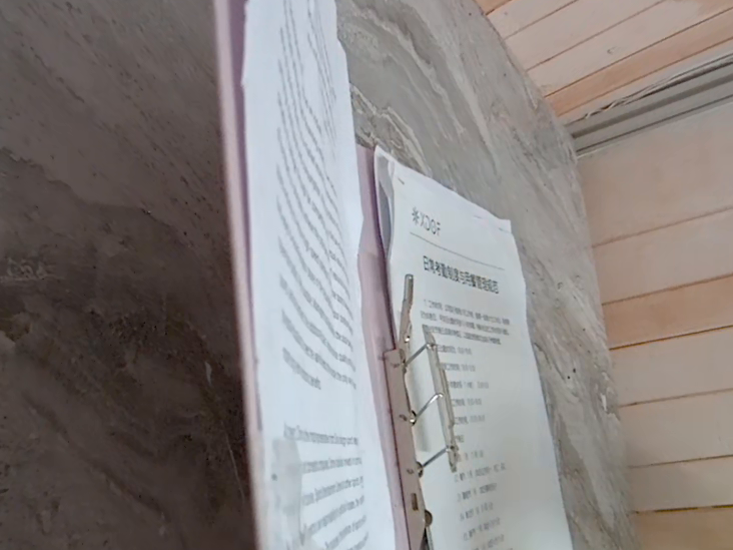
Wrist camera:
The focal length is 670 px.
**Depth of the spot at [68, 123] from the viewer? Give it in mm.**
201 mm

**Range to the spot at [571, 423]? Give it in mm.**
619 mm

**Give me the depth of the spot at [583, 157]. Give it in mm.**
957 mm

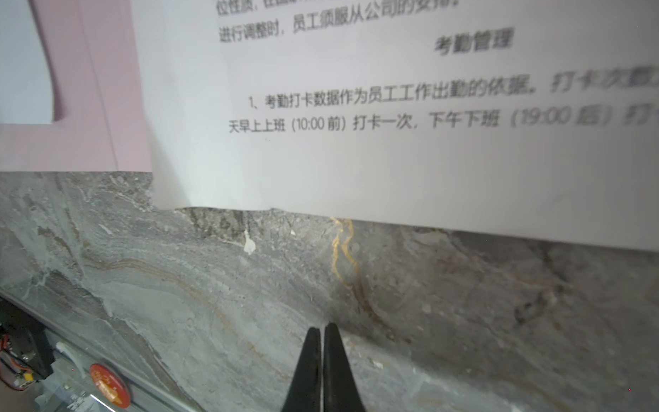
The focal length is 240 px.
**Depth of the spot at [200, 86] from the viewer? Give it in mm.**
84 mm

**Range to the spot at [107, 176]? Give it in mm.**
127 mm

**Give me the depth of the spot at [463, 356]. Give it in mm.**
90 mm

